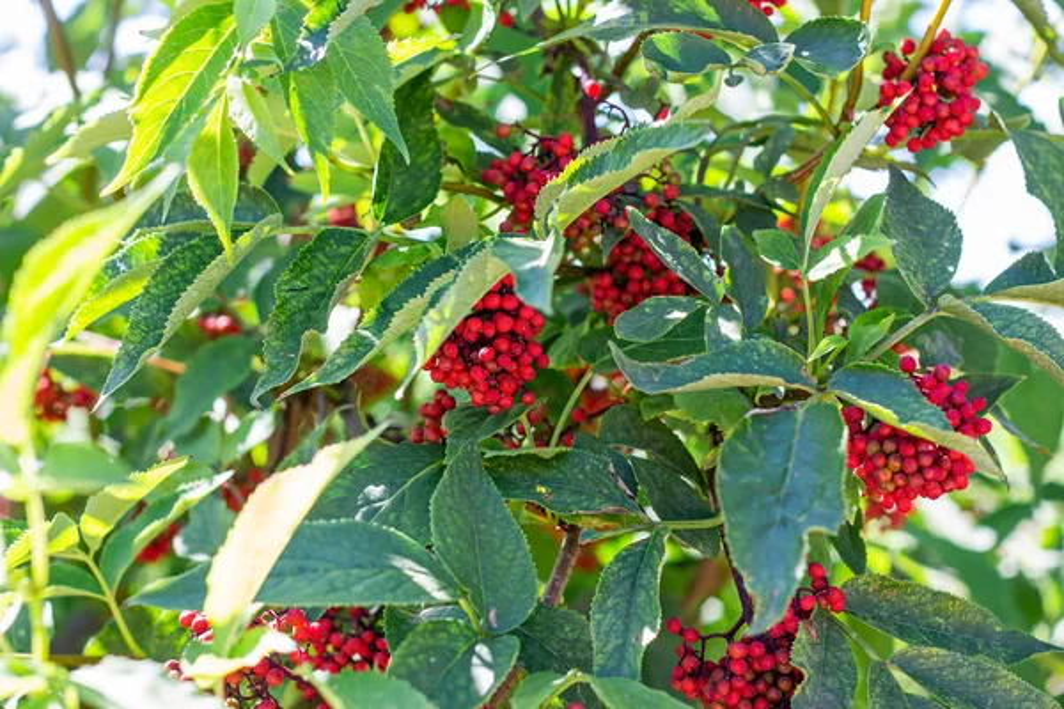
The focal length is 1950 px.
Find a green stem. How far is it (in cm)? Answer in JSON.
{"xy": [114, 608], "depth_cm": 70.5}
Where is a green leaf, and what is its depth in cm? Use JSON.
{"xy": [781, 497], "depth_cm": 60.3}
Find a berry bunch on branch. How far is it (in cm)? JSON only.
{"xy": [912, 454], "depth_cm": 70.0}
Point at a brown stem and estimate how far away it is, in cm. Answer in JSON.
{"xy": [563, 566], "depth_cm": 78.7}
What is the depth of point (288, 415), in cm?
103.7
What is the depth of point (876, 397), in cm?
64.2
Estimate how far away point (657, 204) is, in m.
0.82
